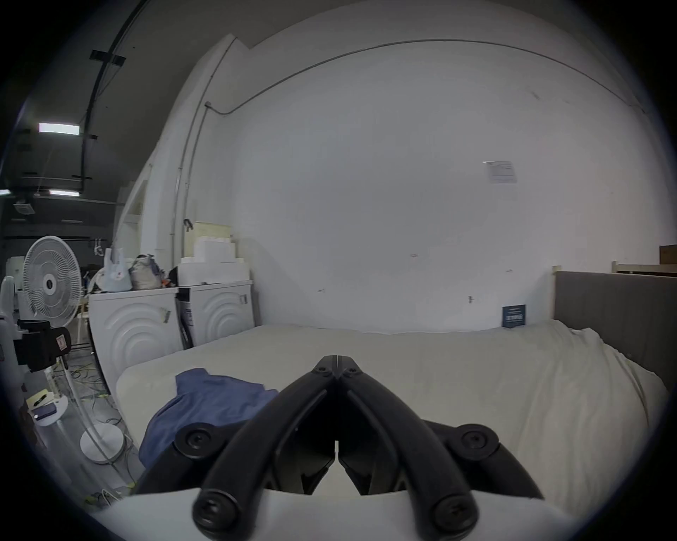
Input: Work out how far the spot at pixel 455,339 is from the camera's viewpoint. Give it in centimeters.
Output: 87.3
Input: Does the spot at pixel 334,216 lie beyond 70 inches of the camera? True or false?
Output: false
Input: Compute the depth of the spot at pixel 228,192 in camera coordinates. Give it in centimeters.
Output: 180.8
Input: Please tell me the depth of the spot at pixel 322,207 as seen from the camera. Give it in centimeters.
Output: 138.2
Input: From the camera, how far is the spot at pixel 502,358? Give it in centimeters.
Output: 55.8
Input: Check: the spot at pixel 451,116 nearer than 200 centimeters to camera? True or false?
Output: true
